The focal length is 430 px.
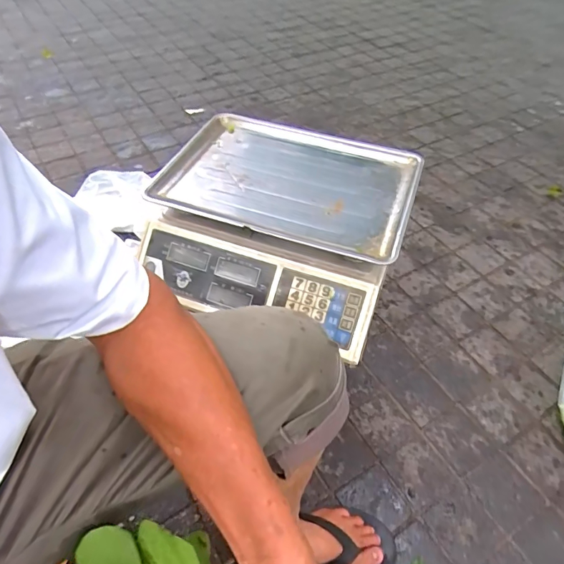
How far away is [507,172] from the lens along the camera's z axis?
142.1 cm

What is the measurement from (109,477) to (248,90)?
1.655 m

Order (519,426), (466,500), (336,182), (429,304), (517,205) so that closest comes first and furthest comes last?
(336,182), (466,500), (519,426), (429,304), (517,205)

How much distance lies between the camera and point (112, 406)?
1.213 feet

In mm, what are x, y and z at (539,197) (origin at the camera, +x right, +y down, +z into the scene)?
(790, -258, 1330)

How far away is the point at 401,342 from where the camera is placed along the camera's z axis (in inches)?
38.57

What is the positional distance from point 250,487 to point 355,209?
0.390m

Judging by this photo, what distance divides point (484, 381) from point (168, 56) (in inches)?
79.23

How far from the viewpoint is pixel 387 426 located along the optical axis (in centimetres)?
84.6

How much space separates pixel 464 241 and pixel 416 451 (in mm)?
624

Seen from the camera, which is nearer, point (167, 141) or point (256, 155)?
point (256, 155)

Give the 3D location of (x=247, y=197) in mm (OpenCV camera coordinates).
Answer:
(-48, -117, 597)

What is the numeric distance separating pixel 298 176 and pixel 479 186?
0.937m

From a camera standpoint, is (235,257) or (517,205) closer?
(235,257)

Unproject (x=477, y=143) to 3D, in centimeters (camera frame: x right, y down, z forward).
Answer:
(67.1, -47.6, 149.1)

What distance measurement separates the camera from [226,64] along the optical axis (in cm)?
202.0

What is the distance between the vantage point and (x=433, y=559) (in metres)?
0.702

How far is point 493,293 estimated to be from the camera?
107.4cm

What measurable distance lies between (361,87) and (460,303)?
1069 mm

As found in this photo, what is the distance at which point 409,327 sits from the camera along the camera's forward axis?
1003mm

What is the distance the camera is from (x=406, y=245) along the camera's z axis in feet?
3.928

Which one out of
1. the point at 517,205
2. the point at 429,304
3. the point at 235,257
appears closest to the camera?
the point at 235,257

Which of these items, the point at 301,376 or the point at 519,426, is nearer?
the point at 301,376
